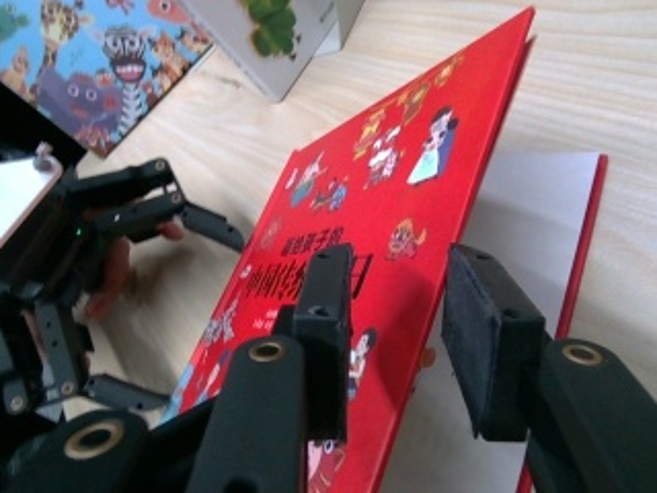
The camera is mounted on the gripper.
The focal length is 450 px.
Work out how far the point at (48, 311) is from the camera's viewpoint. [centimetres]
23.6 cm from the camera.
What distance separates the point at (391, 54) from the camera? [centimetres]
About 29.2 cm.
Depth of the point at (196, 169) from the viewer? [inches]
Close to 14.3 in.
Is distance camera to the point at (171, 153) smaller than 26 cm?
No
